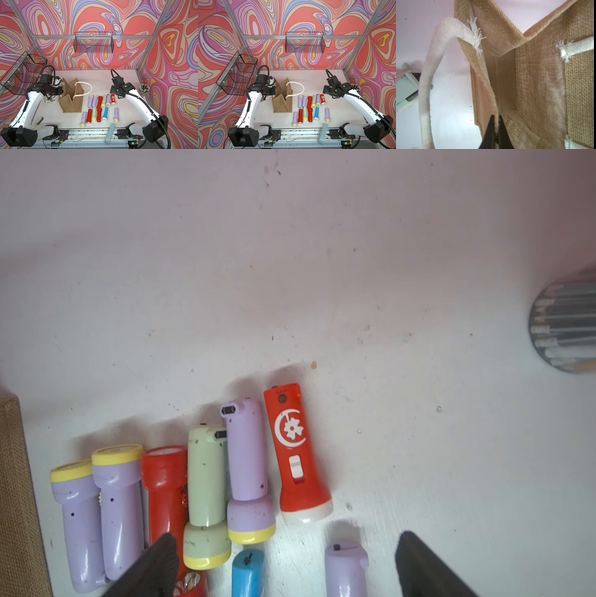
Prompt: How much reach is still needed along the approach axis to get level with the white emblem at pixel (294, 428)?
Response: 146 millimeters forward.

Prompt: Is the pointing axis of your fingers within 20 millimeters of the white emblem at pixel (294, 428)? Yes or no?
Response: no

